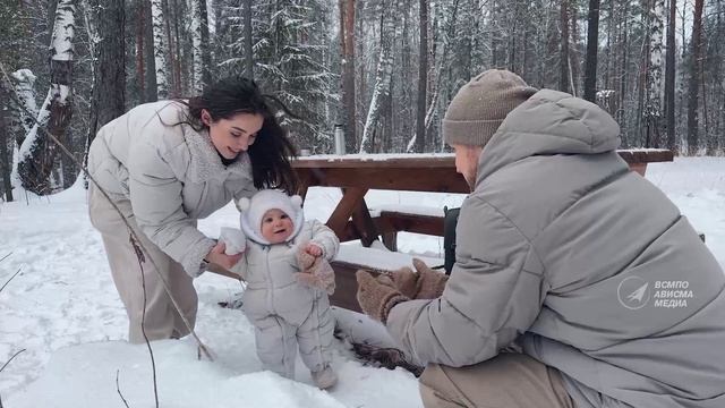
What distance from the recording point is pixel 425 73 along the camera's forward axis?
1797 centimetres

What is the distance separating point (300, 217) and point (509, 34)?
1028 inches

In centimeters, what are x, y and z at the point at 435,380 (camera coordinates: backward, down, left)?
(-156, 55, -23)

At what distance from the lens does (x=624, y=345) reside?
4.02ft

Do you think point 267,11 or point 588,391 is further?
point 267,11

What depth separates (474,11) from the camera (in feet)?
70.7

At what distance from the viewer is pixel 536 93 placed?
1.50 meters

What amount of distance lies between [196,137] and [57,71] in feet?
26.4

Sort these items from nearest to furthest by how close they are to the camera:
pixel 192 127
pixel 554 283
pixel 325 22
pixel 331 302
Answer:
pixel 554 283, pixel 192 127, pixel 331 302, pixel 325 22

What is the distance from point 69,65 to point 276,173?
7992mm

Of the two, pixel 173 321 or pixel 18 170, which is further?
pixel 18 170

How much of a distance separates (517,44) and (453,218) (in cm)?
2955

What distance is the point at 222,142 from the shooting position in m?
2.29

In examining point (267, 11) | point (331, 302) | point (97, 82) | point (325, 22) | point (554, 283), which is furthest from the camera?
point (325, 22)

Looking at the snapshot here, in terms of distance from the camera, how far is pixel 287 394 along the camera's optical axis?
1.63 metres

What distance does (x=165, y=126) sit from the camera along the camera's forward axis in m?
2.29

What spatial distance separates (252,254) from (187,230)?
1.11 feet

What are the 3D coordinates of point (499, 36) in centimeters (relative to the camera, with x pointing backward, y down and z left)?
(-2769, -924, -755)

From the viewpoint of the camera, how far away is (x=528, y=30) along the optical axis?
91.7 feet

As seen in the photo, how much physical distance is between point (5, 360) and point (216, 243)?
1.66 m

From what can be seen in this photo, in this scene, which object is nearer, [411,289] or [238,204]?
[411,289]

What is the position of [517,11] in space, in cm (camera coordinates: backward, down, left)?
(-2484, -953, -768)

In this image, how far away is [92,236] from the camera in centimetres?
576
